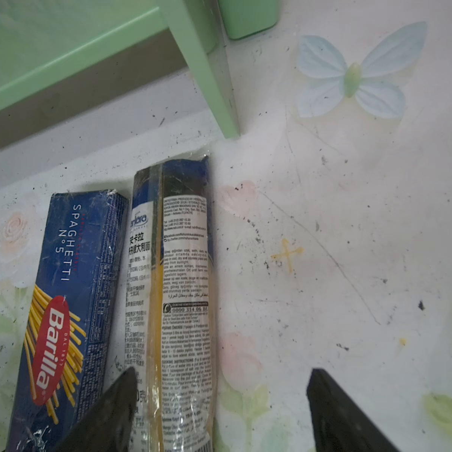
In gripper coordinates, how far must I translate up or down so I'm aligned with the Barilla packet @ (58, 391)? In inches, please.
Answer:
You'd move 4.6 inches down.
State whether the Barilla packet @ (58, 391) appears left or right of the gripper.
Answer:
Pretty sure it's left.
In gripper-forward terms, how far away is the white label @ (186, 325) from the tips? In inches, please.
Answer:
3.0 inches forward.
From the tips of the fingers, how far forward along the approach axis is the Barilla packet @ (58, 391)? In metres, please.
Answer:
The Barilla packet @ (58, 391): 0.072 metres.
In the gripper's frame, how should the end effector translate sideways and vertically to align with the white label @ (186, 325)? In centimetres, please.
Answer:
It's 2.9 centimetres to the left and 5.1 centimetres down.
